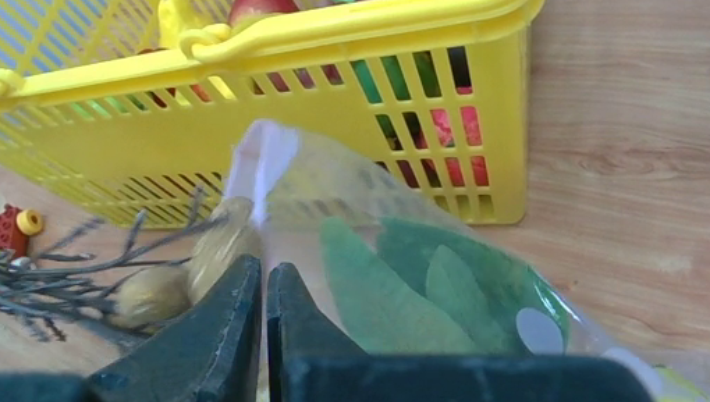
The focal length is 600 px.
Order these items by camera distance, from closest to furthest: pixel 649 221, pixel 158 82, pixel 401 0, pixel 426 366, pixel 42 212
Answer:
pixel 426 366, pixel 401 0, pixel 158 82, pixel 649 221, pixel 42 212

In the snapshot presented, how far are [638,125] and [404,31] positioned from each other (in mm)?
279

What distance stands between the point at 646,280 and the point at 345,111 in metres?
0.222

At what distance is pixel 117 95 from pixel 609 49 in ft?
1.256

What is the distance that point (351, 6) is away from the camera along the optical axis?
247 millimetres

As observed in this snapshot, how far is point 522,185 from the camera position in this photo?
38.9 cm

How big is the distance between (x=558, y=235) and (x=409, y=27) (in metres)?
0.240

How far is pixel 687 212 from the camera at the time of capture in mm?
409

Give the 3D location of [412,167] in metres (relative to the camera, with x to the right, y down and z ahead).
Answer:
(0.034, -0.020, 0.371)

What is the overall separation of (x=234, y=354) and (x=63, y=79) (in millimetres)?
279

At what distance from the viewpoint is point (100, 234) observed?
1.901ft

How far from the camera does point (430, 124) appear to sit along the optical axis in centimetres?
32.6

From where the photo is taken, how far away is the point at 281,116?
1.095 feet

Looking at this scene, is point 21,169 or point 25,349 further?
point 25,349

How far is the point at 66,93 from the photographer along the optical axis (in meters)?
0.322

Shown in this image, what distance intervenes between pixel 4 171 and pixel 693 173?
2.353ft

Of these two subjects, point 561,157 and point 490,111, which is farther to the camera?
point 561,157

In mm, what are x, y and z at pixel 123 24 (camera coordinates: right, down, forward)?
(-240, -183, 592)

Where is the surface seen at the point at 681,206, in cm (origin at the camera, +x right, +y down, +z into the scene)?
(21.1, 0.4, 41.3)

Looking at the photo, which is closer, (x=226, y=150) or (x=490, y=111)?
(x=490, y=111)

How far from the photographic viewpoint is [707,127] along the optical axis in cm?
43.5

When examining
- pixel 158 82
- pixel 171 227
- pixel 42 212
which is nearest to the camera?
pixel 158 82

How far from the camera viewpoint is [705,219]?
0.403 meters
